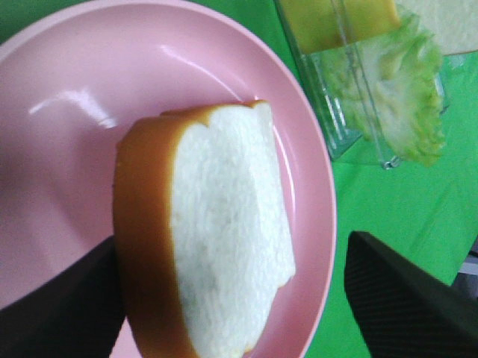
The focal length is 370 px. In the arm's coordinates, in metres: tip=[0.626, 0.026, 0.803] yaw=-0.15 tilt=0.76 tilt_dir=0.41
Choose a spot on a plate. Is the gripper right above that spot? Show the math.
Plate: at (101, 65)
Where the gripper would land: (141, 229)
Offset right in the image ~ -0.020 m
Offset up in the image ~ 0.074 m
Image right, in the arm's axes = (cos(yaw), sin(yaw)) = (cos(-0.15), sin(-0.15)) = (0.989, -0.149)
Image up, in the arm's axes = (-sin(yaw), cos(yaw)) = (0.149, 0.989)
Move = offset right * image right + offset up * image up = -0.020 * (0.989, -0.149) + 0.074 * (0.149, 0.989) = (-0.009, 0.076) m
Goal = tip + move = (0.626, 0.026) + (-0.009, 0.076) = (0.617, 0.102) m
Length of the move = sqrt((-0.009)**2 + 0.076**2) = 0.077 m
Lined up (within 0.02 m)? 0.077 >= 0.02, so no
